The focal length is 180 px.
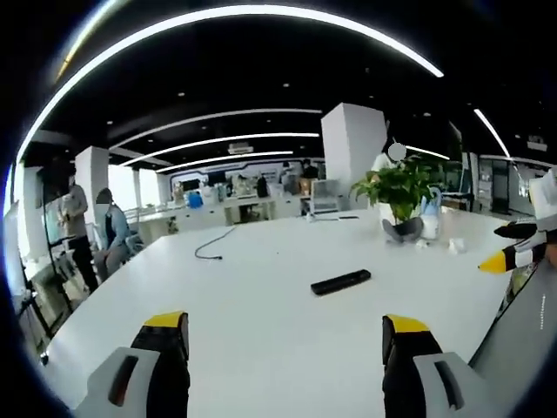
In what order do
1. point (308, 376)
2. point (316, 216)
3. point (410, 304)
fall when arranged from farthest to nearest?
point (316, 216), point (410, 304), point (308, 376)

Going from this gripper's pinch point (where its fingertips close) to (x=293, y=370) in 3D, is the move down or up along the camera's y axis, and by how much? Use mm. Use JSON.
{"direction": "down", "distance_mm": 146}

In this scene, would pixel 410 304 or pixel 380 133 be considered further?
pixel 380 133

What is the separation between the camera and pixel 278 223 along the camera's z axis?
3.578 feet

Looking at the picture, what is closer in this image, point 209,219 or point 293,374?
point 293,374

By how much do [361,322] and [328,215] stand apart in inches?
37.50

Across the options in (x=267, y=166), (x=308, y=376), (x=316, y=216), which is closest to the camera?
(x=308, y=376)

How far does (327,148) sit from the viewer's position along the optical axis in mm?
3569

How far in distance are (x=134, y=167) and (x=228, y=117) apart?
10.272ft

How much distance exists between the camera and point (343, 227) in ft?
2.87

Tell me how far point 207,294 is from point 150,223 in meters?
3.09

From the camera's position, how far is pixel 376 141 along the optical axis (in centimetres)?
291.9

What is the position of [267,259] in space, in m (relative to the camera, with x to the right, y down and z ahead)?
(-0.067, 0.111, 0.587)

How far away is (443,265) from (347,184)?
9.424 ft

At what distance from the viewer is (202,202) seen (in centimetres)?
312.8

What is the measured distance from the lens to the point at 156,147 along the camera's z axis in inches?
143.50

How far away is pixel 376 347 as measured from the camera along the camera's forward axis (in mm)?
206

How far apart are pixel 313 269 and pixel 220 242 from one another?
504 millimetres

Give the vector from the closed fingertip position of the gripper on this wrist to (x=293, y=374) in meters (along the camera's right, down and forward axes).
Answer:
(0.010, 0.147, 0.059)

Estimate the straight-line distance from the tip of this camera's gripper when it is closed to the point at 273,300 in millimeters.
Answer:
268

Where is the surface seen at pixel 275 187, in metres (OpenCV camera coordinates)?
(-0.241, -0.699, 3.423)

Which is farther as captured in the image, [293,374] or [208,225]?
[208,225]

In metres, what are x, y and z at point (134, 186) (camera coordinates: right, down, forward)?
(-4.133, -1.022, 3.585)

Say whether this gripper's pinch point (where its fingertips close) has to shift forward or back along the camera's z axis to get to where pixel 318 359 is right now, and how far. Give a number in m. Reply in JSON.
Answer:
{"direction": "forward", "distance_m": 0.083}

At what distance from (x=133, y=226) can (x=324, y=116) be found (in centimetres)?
422.4

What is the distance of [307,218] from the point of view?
107.7 cm

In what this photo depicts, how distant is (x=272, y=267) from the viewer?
525 mm
